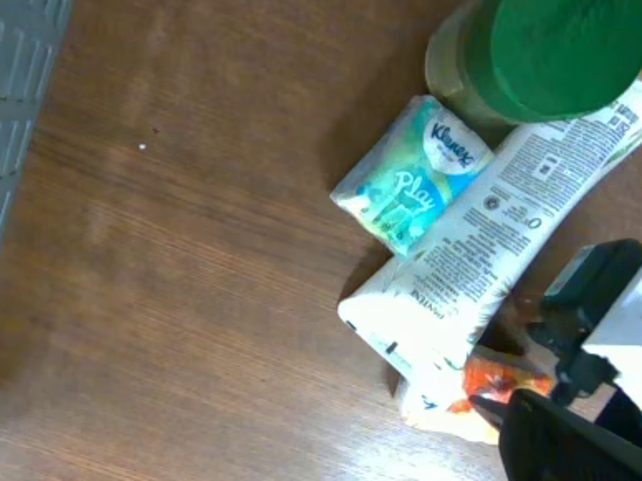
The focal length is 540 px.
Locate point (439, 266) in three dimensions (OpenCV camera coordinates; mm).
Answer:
(62, 14, 303)

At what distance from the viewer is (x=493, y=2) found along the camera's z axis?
23.2cm

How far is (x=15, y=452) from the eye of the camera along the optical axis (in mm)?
320

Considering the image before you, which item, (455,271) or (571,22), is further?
(455,271)

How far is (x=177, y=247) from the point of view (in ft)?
1.019

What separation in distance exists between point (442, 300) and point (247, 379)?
0.417 feet

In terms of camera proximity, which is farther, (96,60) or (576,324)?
(96,60)

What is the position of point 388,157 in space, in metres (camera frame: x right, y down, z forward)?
(0.033, -0.043, 0.285)

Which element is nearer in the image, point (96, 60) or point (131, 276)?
point (96, 60)

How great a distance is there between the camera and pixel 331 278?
0.327 meters

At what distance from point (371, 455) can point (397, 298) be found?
0.115 m

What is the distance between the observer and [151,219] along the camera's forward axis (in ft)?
1.002

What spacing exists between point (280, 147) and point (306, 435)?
181 mm

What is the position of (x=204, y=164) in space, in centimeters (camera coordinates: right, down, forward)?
(-6.8, -4.4, 30.4)

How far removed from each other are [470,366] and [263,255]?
133 millimetres

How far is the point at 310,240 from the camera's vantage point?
12.63 inches

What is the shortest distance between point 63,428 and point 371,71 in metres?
0.287

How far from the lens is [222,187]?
0.308m

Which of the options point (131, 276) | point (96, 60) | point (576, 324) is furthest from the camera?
point (131, 276)

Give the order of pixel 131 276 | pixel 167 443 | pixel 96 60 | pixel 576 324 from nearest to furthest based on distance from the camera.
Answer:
pixel 576 324 → pixel 96 60 → pixel 131 276 → pixel 167 443

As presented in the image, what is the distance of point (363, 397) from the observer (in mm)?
344

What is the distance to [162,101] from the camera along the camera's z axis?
29.4 centimetres

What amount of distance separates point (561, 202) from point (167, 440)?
0.864 ft
